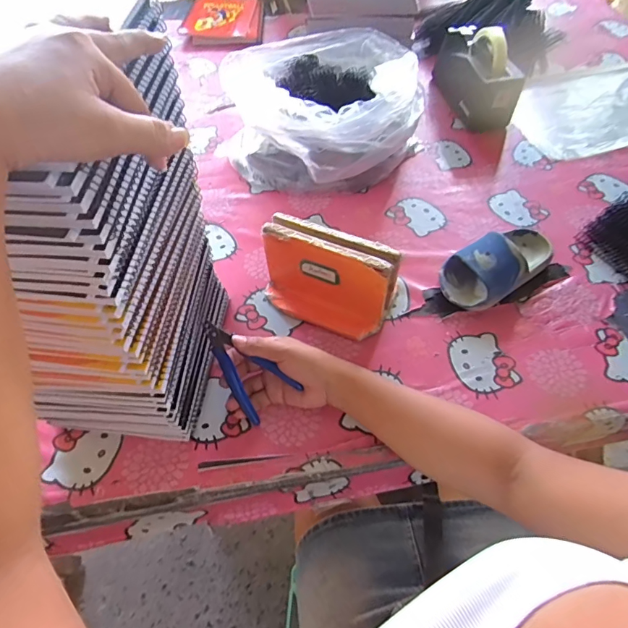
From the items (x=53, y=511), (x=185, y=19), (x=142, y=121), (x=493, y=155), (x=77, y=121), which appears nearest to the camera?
(x=77, y=121)

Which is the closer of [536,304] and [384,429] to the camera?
[384,429]

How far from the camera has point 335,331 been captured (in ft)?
1.819

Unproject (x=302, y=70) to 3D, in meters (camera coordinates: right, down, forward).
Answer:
(-0.017, -0.364, 0.656)

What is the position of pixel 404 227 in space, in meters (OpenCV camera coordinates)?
(0.136, -0.129, 0.657)

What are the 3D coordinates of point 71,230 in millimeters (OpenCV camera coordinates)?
(-140, -48, 253)

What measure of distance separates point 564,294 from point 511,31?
686 mm

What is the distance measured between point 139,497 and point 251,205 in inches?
17.27

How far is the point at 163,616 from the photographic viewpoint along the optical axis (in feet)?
3.602

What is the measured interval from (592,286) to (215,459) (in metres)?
0.532

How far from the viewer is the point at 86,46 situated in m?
0.218

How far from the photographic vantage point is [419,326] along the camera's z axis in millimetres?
559

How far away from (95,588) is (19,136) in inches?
51.22

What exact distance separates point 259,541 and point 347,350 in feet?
2.905

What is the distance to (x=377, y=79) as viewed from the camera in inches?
24.69

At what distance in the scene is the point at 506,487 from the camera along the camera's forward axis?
1.288 ft

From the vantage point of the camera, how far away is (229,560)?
3.853 ft

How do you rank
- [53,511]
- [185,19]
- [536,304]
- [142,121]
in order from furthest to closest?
[185,19], [536,304], [53,511], [142,121]

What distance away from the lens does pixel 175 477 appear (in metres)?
0.454

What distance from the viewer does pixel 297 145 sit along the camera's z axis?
58.4cm

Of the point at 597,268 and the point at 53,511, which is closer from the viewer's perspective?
the point at 53,511

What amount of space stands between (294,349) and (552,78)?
893 millimetres

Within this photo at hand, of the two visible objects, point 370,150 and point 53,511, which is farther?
point 370,150
